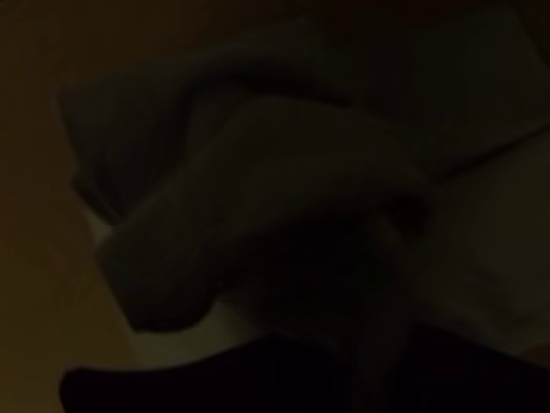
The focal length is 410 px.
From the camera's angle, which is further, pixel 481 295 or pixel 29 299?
pixel 29 299

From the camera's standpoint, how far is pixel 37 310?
0.262 m

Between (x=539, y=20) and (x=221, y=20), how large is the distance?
240 millimetres

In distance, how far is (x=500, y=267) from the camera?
0.202 meters

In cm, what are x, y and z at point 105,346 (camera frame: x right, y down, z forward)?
(-12.1, 9.4, 25.8)

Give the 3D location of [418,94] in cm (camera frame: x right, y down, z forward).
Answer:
(8.9, -7.2, 24.6)

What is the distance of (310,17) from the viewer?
0.257 meters

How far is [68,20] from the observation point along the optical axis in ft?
0.878

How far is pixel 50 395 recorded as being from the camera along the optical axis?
26.0 centimetres

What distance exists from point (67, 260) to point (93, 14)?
0.581ft

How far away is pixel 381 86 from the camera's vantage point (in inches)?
9.80

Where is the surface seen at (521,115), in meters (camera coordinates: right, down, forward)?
(0.159, -0.062, 0.231)

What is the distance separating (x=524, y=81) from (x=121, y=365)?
1.122 feet

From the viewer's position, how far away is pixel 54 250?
0.861 ft

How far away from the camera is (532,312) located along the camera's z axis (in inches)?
7.82

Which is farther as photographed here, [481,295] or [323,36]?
[323,36]

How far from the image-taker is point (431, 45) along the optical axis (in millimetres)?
250

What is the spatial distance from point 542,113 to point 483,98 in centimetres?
4.1

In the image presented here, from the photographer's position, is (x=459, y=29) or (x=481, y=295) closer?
(x=481, y=295)

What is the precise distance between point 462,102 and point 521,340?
0.156 m

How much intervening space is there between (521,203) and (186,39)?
237mm
